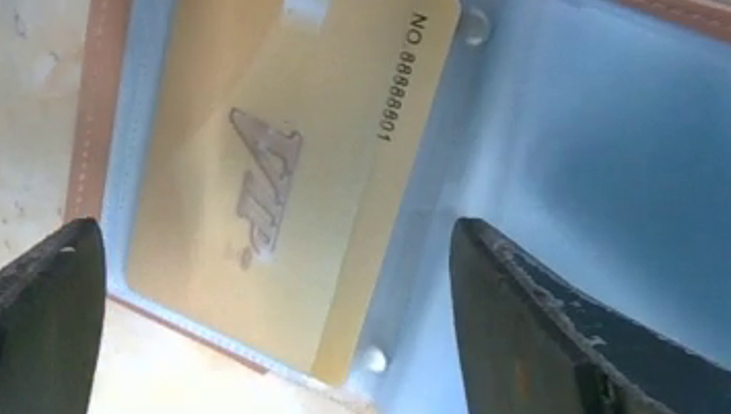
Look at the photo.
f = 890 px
camera distance: point <474, 89> less than point <114, 188>? True or false?

True.

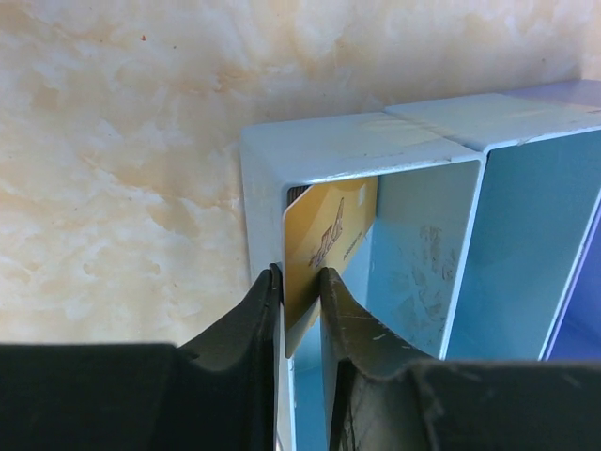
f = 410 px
camera distance: point <230, 356> less than point <541, 45>? True or false?

True.

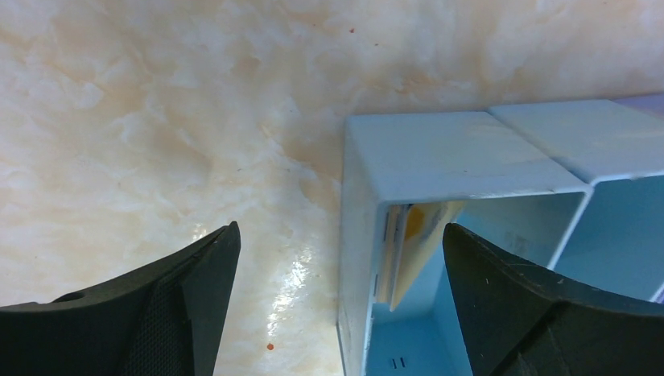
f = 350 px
camera distance: point <420, 301> less than point <636, 204>? True or false?

False.

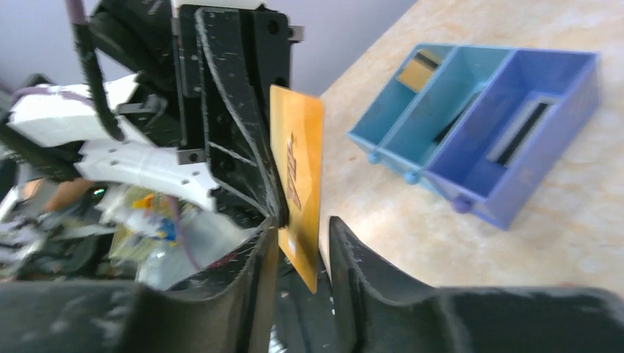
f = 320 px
camera distance: point <108, 157> less than point <266, 171>? True or false?

False.

